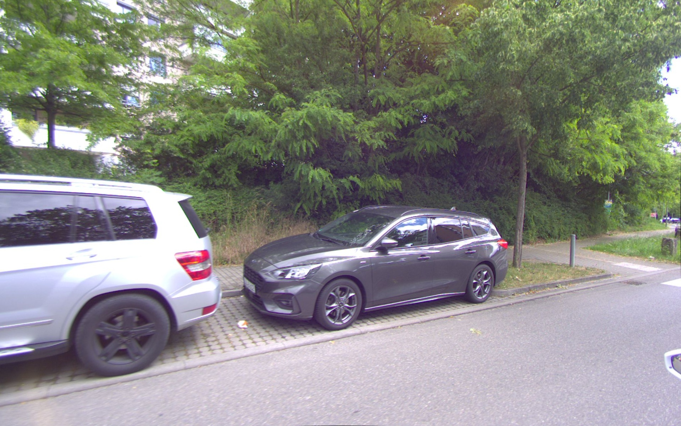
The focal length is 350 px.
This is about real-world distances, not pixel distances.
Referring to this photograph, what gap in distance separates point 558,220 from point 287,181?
12952 mm

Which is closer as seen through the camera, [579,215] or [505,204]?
[505,204]

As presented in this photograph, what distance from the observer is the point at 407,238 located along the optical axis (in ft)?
22.1

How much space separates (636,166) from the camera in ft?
51.8

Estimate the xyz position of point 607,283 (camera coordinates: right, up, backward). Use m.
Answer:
(5.64, -1.39, -7.44)

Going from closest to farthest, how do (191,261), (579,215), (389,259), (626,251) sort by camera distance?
(191,261) → (389,259) → (626,251) → (579,215)

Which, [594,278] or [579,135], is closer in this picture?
[594,278]

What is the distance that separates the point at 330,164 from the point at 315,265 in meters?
5.11

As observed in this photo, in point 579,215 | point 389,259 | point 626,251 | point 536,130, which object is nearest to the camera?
point 389,259

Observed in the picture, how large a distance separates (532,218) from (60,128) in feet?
86.2

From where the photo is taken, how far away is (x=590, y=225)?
60.9 feet

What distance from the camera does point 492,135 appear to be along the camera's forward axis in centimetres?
818

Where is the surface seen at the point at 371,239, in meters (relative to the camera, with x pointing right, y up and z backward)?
(0.37, -0.31, -4.64)

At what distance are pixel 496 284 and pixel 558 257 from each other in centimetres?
481

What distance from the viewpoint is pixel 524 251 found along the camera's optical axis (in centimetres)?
1066

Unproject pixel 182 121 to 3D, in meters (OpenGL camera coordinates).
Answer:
(-4.19, 2.34, -9.08)

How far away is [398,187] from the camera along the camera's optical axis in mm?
10264

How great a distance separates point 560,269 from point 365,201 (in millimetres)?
5093

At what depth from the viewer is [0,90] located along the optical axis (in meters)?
6.52

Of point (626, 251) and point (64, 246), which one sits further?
point (626, 251)

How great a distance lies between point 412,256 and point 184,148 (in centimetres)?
677

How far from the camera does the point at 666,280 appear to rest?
7.93 metres

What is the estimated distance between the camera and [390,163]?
12260mm
